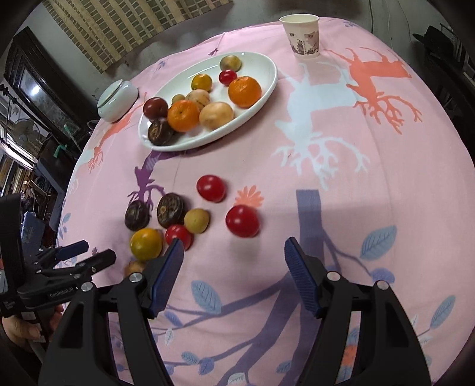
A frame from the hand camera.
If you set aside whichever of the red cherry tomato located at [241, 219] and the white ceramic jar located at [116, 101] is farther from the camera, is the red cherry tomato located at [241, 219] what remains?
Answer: Yes
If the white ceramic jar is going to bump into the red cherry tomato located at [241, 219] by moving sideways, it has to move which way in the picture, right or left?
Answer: Right
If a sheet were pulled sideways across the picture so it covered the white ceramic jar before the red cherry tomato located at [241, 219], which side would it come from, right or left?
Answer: Left
